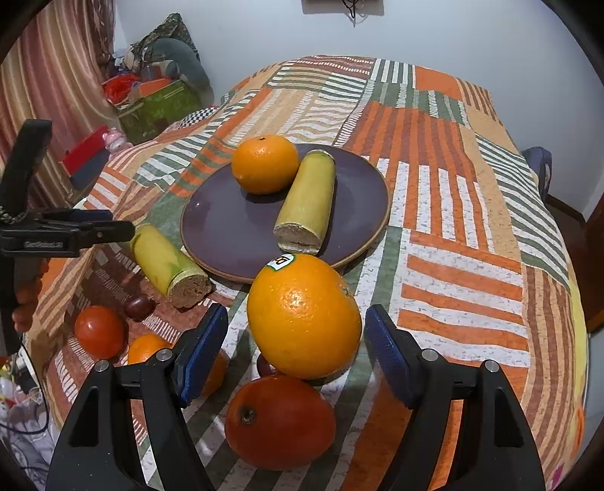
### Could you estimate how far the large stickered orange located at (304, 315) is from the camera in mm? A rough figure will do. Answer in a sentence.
The depth of the large stickered orange located at (304, 315) is 88mm.

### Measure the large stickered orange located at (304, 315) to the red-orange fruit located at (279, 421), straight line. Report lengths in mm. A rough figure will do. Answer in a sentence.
The actual distance between the large stickered orange located at (304, 315) and the red-orange fruit located at (279, 421) is close to 44mm.

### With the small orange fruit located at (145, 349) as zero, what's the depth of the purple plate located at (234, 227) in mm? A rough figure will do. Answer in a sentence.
From the viewpoint, the purple plate located at (234, 227) is farther than the small orange fruit located at (145, 349) by approximately 89mm.

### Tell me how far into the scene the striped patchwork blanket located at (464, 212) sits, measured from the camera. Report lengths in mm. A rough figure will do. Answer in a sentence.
Looking through the camera, the striped patchwork blanket located at (464, 212) is about 176mm away.

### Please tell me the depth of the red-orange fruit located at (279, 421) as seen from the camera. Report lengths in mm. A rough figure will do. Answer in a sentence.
The red-orange fruit located at (279, 421) has a depth from the camera of 71mm.

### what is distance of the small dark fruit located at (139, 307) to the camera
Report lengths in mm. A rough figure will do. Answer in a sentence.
Relative to the camera, the small dark fruit located at (139, 307) sits at a depth of 151mm.

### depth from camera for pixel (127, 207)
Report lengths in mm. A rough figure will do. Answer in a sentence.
From where the picture was taken, pixel (127, 207) is about 253mm away.

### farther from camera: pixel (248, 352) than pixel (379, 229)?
no

